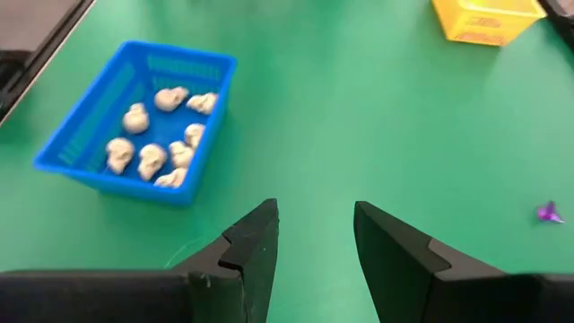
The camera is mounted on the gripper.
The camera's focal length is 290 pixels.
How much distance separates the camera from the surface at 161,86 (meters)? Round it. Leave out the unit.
0.31
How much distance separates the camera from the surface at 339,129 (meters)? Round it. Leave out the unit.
0.32
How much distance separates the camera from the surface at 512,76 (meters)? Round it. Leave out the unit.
0.40
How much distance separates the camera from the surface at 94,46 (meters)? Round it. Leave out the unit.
0.36
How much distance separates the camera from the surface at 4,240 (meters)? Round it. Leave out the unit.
0.23
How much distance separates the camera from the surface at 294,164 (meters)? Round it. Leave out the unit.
0.29
